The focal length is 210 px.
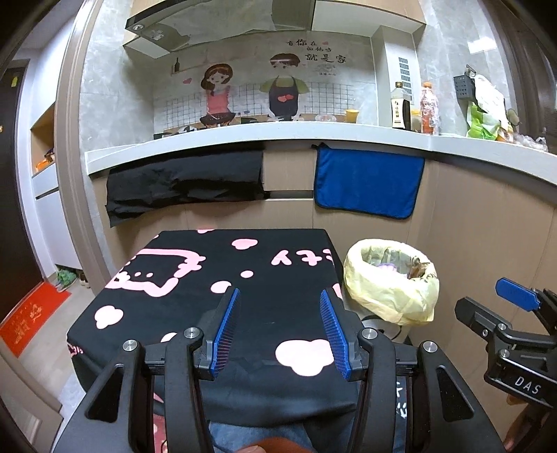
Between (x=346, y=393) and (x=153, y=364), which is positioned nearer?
(x=153, y=364)

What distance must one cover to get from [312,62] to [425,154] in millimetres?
838

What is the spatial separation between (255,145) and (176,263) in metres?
0.414

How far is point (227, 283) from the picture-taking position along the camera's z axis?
45.5 cm

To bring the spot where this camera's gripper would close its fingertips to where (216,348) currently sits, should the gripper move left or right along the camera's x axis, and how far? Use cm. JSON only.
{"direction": "left", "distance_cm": 2.3}

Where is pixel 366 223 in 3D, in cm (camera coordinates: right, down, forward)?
(29.3, -4.3, 68.6)

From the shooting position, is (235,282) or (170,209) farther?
(170,209)

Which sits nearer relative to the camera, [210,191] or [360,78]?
[210,191]

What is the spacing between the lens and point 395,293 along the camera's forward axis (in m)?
0.385

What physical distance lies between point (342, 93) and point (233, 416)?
135.9cm

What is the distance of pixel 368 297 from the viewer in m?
0.422

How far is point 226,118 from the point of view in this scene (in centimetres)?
107.8

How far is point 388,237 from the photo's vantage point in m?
0.699

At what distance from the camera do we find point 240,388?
0.239 m

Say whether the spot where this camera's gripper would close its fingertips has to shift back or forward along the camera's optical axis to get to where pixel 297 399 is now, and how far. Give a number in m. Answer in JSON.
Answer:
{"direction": "forward", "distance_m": 0.091}

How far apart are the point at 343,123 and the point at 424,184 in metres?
0.357

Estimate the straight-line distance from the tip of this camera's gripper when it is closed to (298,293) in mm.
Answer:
300

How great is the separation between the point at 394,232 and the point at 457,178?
30.9cm

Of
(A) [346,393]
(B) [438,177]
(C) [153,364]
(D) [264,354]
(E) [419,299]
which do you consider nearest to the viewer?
(C) [153,364]

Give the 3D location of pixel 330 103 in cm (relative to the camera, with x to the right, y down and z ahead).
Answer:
(28.7, -73.9, 101.1)

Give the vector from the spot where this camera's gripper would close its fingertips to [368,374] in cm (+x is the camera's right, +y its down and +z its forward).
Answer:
(3.0, 1.1, -7.4)

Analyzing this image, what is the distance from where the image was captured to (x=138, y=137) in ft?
3.173

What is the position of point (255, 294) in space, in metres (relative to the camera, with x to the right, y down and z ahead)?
(-0.050, 0.119, 0.421)

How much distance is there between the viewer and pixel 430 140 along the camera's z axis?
1.728 feet

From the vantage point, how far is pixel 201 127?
1103mm

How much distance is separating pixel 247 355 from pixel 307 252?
330 mm

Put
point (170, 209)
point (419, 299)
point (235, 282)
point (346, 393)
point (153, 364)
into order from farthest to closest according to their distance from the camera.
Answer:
1. point (170, 209)
2. point (235, 282)
3. point (419, 299)
4. point (346, 393)
5. point (153, 364)
